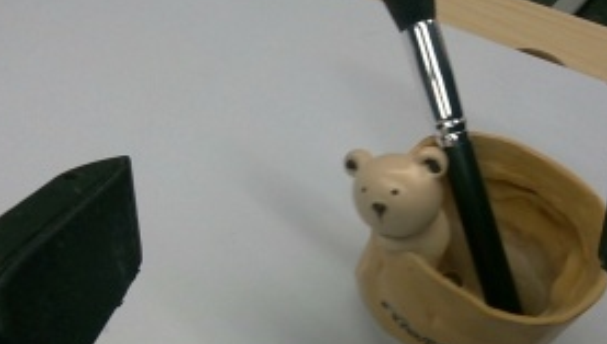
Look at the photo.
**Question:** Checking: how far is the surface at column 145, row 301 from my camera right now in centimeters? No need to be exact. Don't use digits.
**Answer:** Twenty-three centimetres

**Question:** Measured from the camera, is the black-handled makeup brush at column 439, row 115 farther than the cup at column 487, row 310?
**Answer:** Yes

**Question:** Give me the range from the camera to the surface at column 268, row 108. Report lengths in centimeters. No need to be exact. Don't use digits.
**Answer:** Thirty-one centimetres

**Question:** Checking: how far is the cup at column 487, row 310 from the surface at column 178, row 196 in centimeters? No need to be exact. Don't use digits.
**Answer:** Eighteen centimetres

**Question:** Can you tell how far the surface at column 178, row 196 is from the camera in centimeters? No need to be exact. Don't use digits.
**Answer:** Twenty-seven centimetres

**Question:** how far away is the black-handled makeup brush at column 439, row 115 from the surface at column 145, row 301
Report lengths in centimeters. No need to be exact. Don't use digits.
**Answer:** Sixteen centimetres

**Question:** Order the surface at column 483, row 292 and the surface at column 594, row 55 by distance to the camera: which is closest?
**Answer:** The surface at column 483, row 292

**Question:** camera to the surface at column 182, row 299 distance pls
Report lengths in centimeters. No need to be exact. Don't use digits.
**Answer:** Twenty-three centimetres

